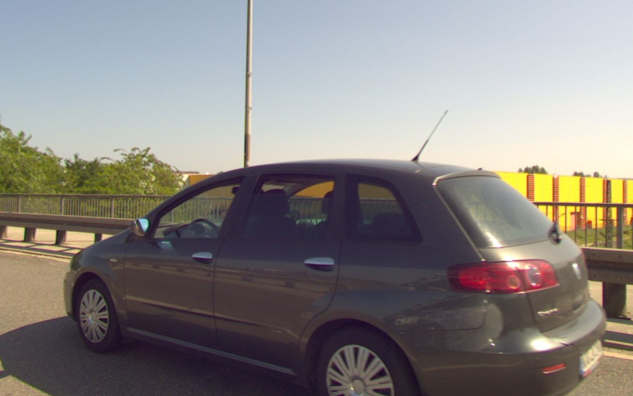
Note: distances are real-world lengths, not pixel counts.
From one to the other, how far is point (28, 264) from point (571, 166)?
32.5 ft

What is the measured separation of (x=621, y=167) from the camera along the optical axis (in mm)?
2457

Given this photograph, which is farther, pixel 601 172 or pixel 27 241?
pixel 27 241

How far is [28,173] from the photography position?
35.8m

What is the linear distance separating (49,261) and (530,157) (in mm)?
9554

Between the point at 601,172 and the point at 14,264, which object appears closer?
the point at 601,172

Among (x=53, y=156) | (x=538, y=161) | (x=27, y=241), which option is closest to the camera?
(x=538, y=161)

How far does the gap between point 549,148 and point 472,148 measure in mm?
440

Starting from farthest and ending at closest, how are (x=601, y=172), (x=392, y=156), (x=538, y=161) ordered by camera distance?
(x=392, y=156) → (x=538, y=161) → (x=601, y=172)

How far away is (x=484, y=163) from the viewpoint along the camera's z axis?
2881 millimetres

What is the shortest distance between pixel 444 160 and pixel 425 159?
10 centimetres

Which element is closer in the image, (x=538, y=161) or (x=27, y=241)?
(x=538, y=161)

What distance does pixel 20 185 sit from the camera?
35.3m

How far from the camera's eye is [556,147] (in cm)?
285

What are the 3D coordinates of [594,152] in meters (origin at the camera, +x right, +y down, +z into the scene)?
(1.31, -0.21, 2.63)

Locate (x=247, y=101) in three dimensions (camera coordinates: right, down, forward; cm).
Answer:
(-159, -218, 1264)

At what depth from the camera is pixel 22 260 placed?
10.4 m

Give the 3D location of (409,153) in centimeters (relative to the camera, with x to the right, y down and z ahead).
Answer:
(52, -25, 310)

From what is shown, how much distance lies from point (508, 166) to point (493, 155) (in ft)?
0.31

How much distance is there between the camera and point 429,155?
3.08 m

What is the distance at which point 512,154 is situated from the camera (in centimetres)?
281

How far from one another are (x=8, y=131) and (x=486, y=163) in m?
39.8

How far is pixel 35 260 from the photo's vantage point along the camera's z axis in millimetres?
10087
